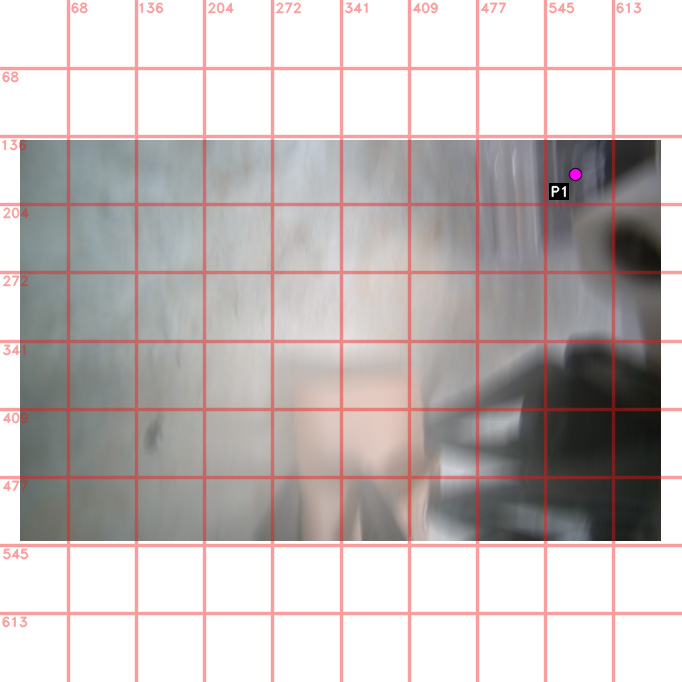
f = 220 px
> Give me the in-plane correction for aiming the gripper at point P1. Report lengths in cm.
right: 18, up: 12
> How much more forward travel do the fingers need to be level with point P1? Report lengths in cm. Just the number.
14
